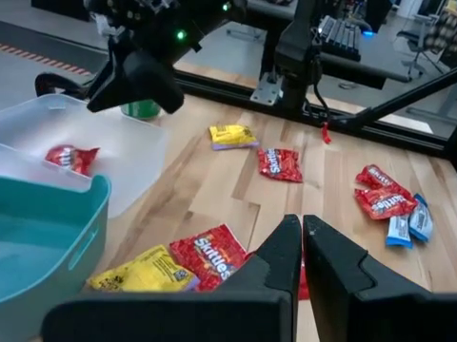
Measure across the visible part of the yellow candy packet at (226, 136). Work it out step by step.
Real size ≈ 7.1 cm
Opposite edges: (211, 138), (252, 134)
Size in the image = sqrt((252 - 211)^2 + (138 - 134)^2) = 41 px
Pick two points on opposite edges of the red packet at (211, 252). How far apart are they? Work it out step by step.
Real size ≈ 6.5 cm
Opposite edges: (188, 268), (235, 237)
Size in the image = sqrt((235 - 188)^2 + (268 - 237)^2) = 56 px
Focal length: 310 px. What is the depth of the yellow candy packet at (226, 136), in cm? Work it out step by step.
Depth = focal length * real size / size in the image = 310 * 7.1 / 41 = 53.7 cm
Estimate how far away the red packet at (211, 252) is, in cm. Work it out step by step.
Depth = focal length * real size / size in the image = 310 * 6.5 / 56 = 36.0 cm
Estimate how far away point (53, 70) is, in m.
2.45
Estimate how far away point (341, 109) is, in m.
0.73
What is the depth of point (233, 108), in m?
0.64
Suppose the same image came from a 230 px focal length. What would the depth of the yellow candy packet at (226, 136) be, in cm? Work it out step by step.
Depth = focal length * real size / size in the image = 230 * 7.1 / 41 = 39.8 cm
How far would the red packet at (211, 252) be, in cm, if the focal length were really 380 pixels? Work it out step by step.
Depth = focal length * real size / size in the image = 380 * 6.5 / 56 = 44.1 cm
